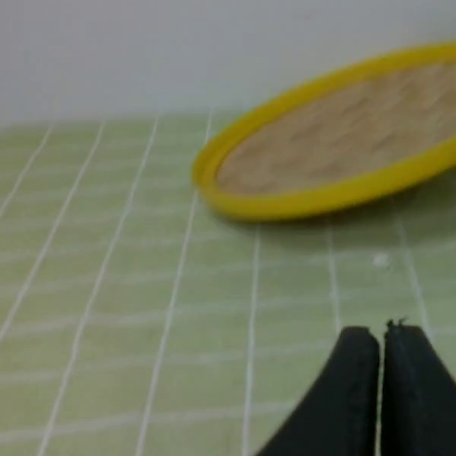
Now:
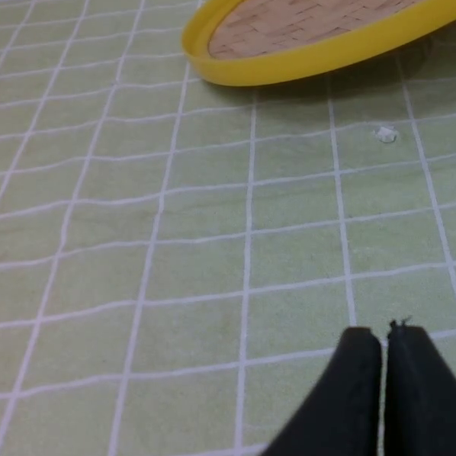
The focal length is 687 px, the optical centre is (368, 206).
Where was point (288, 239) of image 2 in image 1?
[289, 360]
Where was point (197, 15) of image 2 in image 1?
[208, 148]
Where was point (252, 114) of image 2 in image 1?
[255, 241]
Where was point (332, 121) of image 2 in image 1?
[330, 250]
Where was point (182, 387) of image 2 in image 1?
out of view
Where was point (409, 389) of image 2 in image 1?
on the gripper
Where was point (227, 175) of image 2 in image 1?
[232, 297]
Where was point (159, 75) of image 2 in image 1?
[169, 201]
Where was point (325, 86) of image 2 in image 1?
[325, 216]
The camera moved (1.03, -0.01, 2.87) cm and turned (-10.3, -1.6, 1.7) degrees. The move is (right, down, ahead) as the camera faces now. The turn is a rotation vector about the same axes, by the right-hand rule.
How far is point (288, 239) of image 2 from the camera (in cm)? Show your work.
Same point in image 1: (289, 360)
Lens distortion: small
Corrected for the turn = (289, 360) rotated by (10.3, 1.6, -1.7) degrees = (313, 236)
Shift in x = 313 − 288 = 25 px
Pixels from centre = 313 − 368 = -55 px
Depth = (focal length × move right − pixels from centre × move ahead) / shift = (687 × 1.03 − (-55) × 2.87) / 25 = (707.61 − (-157.85)) / 25 = 865.46 / 25 = 34.6 cm
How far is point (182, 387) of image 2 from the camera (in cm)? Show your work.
Same point in image 1: out of view, so can't triangulate
Depth ≈ 28.1 cm
